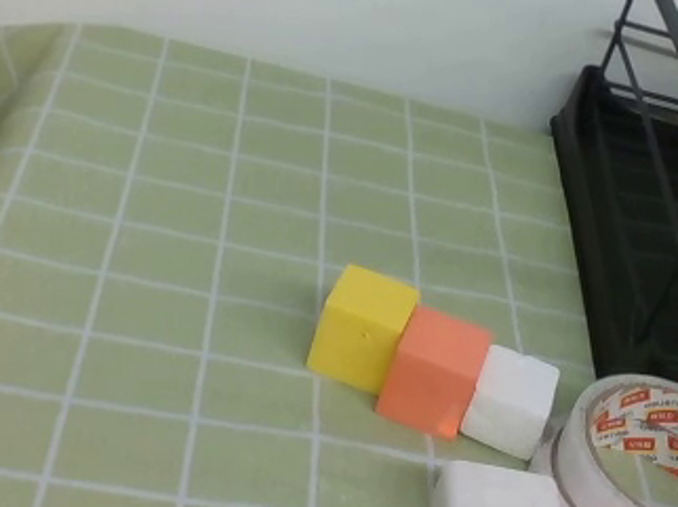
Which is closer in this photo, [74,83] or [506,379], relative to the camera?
[506,379]

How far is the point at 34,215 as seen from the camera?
62.2cm

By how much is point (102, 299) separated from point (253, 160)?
0.163m

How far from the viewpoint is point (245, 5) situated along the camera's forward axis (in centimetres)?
78.6

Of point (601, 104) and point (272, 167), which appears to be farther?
point (601, 104)

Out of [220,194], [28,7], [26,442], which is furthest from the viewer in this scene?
[28,7]

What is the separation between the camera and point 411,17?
789mm

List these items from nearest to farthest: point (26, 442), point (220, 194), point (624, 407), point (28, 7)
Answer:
1. point (26, 442)
2. point (624, 407)
3. point (220, 194)
4. point (28, 7)

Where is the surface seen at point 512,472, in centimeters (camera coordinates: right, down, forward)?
(6.9, 8.6, 50.3)

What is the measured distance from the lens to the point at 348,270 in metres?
0.574

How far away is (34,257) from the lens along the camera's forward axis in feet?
1.952

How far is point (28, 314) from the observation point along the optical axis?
0.560m

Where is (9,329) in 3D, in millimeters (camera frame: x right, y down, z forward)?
(-137, 31, 549)

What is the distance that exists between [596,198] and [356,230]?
0.150 m

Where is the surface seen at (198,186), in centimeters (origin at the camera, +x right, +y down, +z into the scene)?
(-7.4, -3.6, 67.9)

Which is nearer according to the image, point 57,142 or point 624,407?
point 624,407

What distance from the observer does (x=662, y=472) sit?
567mm

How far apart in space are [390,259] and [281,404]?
141mm

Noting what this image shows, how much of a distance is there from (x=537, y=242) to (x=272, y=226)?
0.511 ft

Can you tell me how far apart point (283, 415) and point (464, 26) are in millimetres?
344

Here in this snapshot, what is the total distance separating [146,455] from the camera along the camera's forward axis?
50.5 centimetres

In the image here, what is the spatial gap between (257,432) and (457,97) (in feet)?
1.179

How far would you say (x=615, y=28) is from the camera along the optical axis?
789mm
